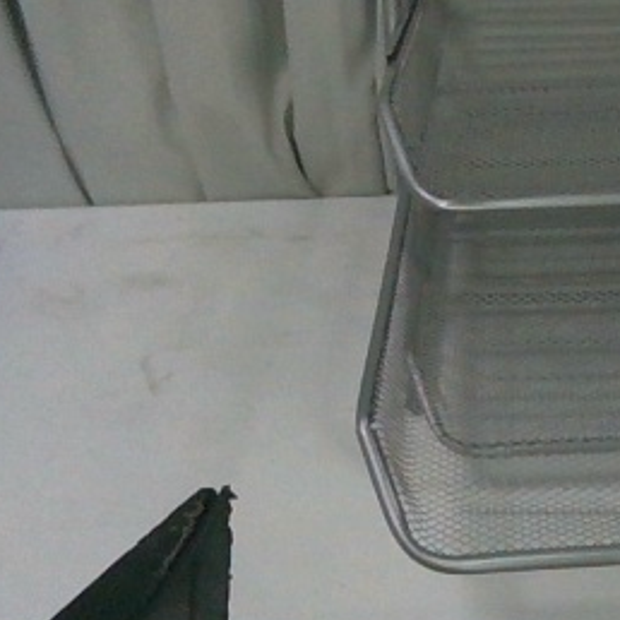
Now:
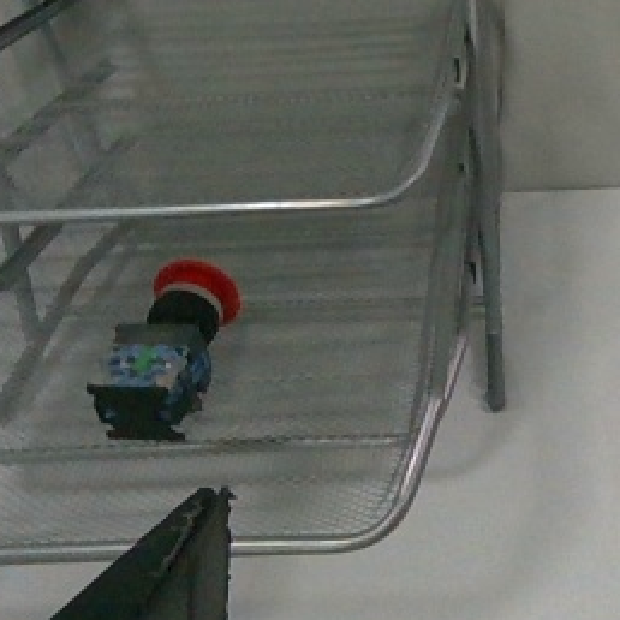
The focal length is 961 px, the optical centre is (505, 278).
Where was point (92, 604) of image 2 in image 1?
on the gripper
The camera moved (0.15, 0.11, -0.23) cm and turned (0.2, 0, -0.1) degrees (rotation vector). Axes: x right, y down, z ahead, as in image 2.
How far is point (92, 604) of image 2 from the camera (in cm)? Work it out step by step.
Same point in image 1: it moves with the camera, so can't triangulate
Estimated depth ≈ 7.9 cm
